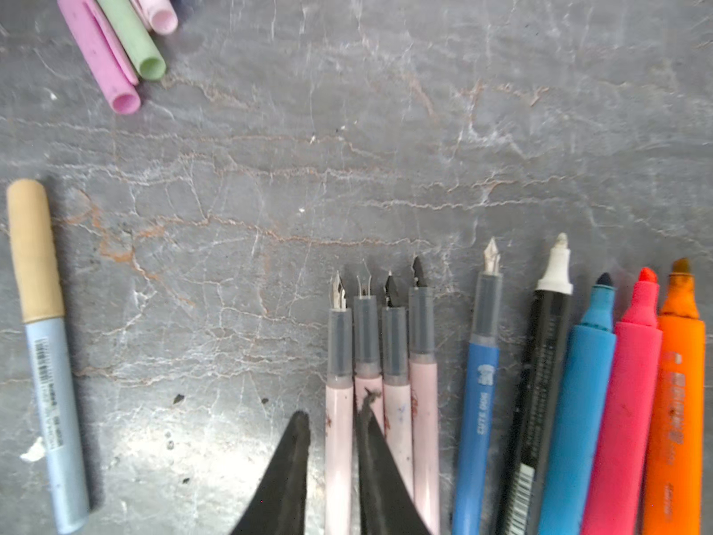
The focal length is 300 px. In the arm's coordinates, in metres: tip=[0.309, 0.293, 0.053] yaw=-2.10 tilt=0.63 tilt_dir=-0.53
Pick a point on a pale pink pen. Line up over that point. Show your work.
Pale pink pen: at (339, 397)
Spot straight below the gripper: (329, 403)
Gap right in the image ≈ 0.004 m
Gap up in the image ≈ 0.001 m
Image right, in the arm's axes = (cos(yaw), sin(yaw)) = (cos(-2.10), sin(-2.10)) = (-0.505, -0.863)
Image up, in the arm's axes = (-sin(yaw), cos(yaw)) = (0.863, -0.505)
Move = gap right · image right + gap up · image up = 0.004 · (-0.505, -0.863) + 0.001 · (0.863, -0.505) = (-0.001, -0.004) m
Target = tip + move = (0.309, 0.293) + (-0.001, -0.004) = (0.308, 0.289) m
Distance to move = √((-0.001)² + (-0.004)²) = 0.004 m
Already lined up (within 0.02 m)? 0.004 < 0.02, so yes
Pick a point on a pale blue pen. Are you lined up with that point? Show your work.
Pale blue pen: at (47, 371)
Spot straight below the gripper: (329, 403)
Gap right in the image ≈ -0.117 m
Gap up in the image ≈ 0.012 m
Image right, in the arm's axes = (cos(yaw), sin(yaw)) = (cos(-2.10), sin(-2.10)) = (-0.505, -0.863)
Image up, in the arm's axes = (-sin(yaw), cos(yaw)) = (0.863, -0.505)
Move = gap right · image right + gap up · image up = -0.117 · (-0.505, -0.863) + 0.012 · (0.863, -0.505) = (0.069, 0.095) m
Target = tip + move = (0.309, 0.293) + (0.069, 0.095) = (0.378, 0.388) m
Distance to move = √(0.069² + 0.095²) = 0.117 m
Lined up (within 0.02 m)? 0.117 ≥ 0.02, so no
